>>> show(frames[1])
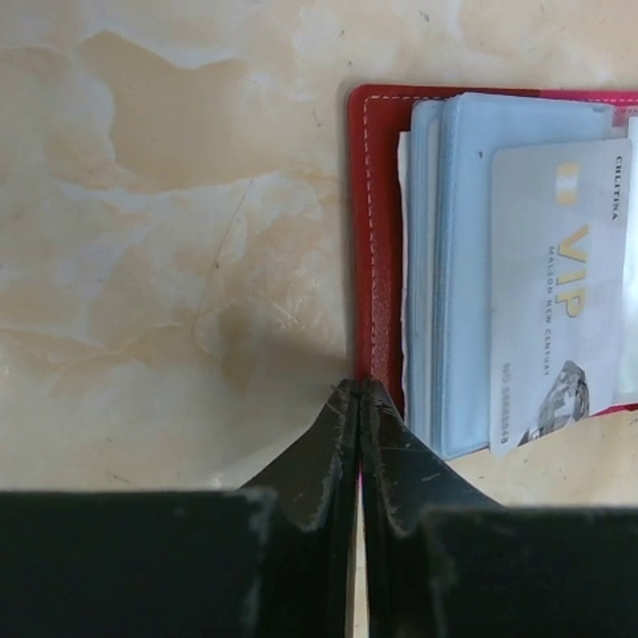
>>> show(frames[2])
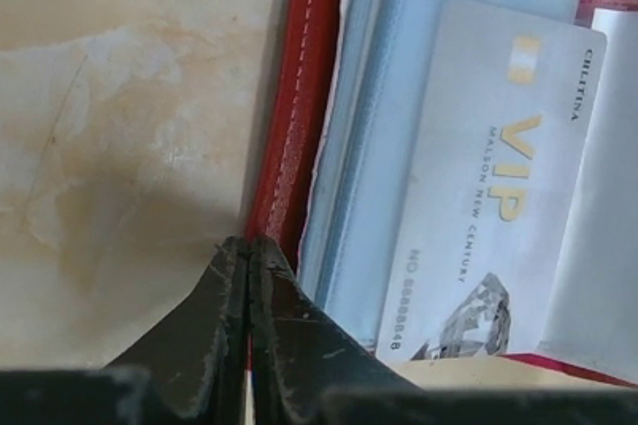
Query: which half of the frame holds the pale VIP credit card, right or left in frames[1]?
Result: right
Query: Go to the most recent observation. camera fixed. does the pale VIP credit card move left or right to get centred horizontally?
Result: left
